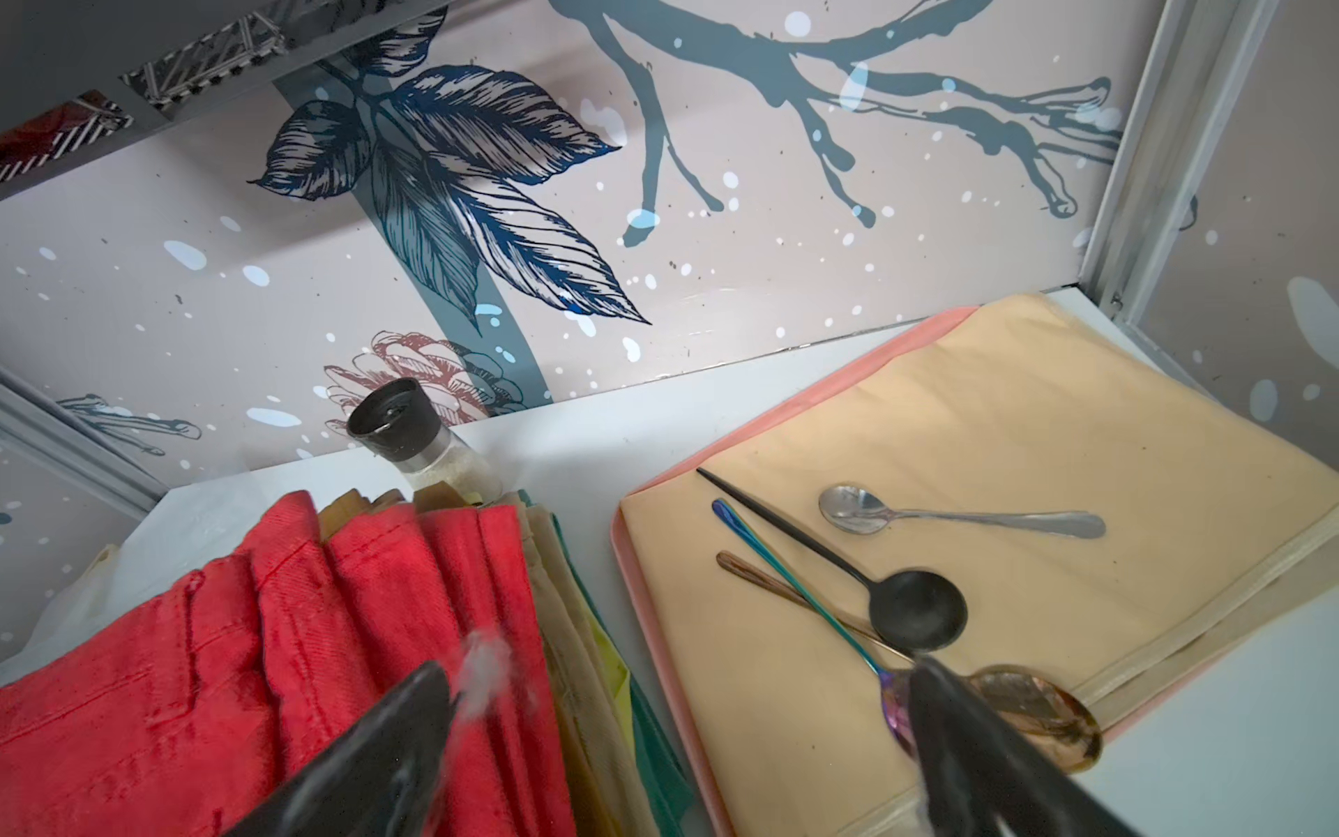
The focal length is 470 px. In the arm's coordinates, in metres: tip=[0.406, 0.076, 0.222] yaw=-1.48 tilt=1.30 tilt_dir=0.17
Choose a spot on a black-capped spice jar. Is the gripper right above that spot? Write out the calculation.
Black-capped spice jar: pixel (405, 434)
Going straight down, the gripper lands: below the picture
Gap right in the picture ≈ -0.243 m
Gap up in the picture ≈ 0.219 m
Picture right, in the arm's axes = (cos(yaw), sin(yaw)) = (cos(-1.48), sin(-1.48)) = (0.091, -0.996)
Picture up, in the arm's axes = (-sin(yaw), cos(yaw)) = (0.996, 0.091)
Move = gap right × picture right + gap up × picture up = -0.243 × (0.091, -0.996) + 0.219 × (0.996, 0.091) = (0.196, 0.262) m
Goal = tip + move = (0.406, 0.076) + (0.196, 0.262) = (0.602, 0.338) m
Length of the move = √(0.196² + 0.262²) = 0.327 m
Lined up (within 0.02 m)? 0.327 ≥ 0.02, so no
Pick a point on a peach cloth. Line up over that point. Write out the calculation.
Peach cloth: pixel (1015, 434)
Going straight down, the gripper lands: below the picture
Gap right in the picture ≈ 0.204 m
Gap up in the picture ≈ 0.206 m
Picture right, in the arm's axes = (cos(yaw), sin(yaw)) = (cos(-1.48), sin(-1.48)) = (0.091, -0.996)
Picture up, in the arm's axes = (-sin(yaw), cos(yaw)) = (0.996, 0.091)
Move = gap right × picture right + gap up × picture up = 0.204 × (0.091, -0.996) + 0.206 × (0.996, 0.091) = (0.224, -0.184) m
Goal = tip + move = (0.406, 0.076) + (0.224, -0.184) = (0.630, -0.108) m
Length of the move = √(0.224² + (-0.184)²) = 0.290 m
Lined up already (within 0.02 m)? 0.290 ≥ 0.02, so no
